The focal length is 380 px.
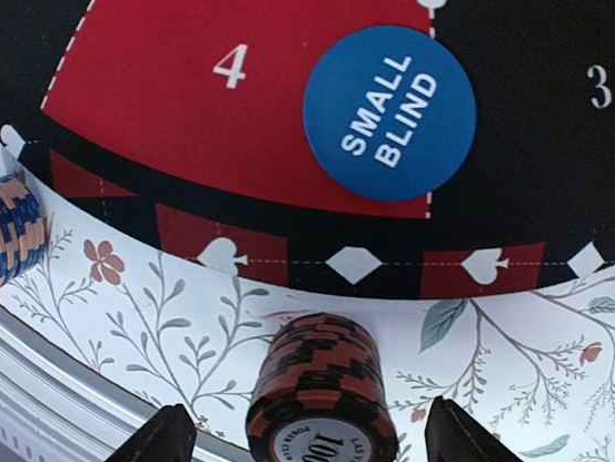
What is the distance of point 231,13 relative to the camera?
94 millimetres

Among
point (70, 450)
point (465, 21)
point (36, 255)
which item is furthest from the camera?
point (70, 450)

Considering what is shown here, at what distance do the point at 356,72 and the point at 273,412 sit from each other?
3.51 inches

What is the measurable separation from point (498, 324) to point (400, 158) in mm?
71

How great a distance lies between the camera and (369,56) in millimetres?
93

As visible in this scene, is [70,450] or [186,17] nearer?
[186,17]

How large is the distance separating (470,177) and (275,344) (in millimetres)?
79

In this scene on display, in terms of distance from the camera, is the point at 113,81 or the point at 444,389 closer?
the point at 113,81

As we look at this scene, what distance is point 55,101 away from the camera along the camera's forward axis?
105mm

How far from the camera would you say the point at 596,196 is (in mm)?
101

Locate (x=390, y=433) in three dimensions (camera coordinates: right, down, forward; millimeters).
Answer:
(21, 51, 85)

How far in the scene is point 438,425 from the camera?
0.084m

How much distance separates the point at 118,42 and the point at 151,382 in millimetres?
129

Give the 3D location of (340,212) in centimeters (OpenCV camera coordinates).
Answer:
(1.0, -0.5, 11.0)

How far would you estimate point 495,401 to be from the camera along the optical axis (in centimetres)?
13.2

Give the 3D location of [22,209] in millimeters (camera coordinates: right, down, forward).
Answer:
(-102, -8, 109)

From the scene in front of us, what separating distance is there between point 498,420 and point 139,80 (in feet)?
0.613

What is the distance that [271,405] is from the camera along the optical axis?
0.282 ft

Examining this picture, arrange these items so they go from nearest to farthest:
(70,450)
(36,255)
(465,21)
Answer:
(465,21) → (36,255) → (70,450)

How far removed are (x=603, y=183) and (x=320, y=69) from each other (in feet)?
0.324

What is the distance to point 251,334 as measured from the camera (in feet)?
0.422

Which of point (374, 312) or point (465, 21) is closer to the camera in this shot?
point (465, 21)

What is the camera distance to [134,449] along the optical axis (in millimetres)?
67
